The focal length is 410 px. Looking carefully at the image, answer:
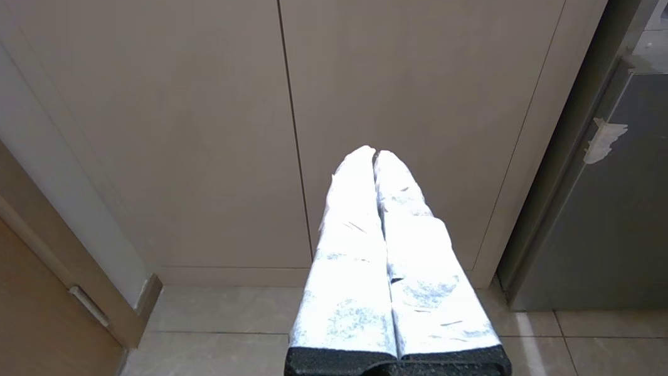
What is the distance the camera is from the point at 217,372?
3.598ft

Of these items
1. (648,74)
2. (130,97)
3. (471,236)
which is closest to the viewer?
(648,74)

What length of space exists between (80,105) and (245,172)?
1.138 feet

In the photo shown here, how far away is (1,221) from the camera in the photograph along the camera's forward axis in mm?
707

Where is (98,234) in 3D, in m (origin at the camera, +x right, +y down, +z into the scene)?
(-0.561, 0.111, 0.974)

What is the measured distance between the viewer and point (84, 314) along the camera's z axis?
93.7 cm

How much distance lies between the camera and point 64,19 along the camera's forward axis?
67.4 centimetres

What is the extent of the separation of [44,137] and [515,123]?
92.6cm

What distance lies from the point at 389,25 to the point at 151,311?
1057mm

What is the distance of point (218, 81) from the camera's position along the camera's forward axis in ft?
2.492

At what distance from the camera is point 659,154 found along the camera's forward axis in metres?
0.725

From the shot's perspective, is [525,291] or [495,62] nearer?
[495,62]

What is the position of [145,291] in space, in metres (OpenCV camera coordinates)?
(-0.551, 0.302, 1.196)

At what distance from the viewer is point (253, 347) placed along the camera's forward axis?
1142 mm

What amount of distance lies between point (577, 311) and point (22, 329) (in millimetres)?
1337

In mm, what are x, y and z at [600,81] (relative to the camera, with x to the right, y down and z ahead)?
(460, -183, 697)

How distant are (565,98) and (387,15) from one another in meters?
0.378

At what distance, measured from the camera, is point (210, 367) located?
1.106 meters

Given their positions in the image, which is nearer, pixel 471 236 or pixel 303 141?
pixel 303 141

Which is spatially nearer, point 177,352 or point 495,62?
point 495,62

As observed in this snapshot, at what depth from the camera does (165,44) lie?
70.8 centimetres

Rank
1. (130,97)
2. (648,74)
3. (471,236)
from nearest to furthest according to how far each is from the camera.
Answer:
(648,74), (130,97), (471,236)

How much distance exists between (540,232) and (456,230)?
0.195 m
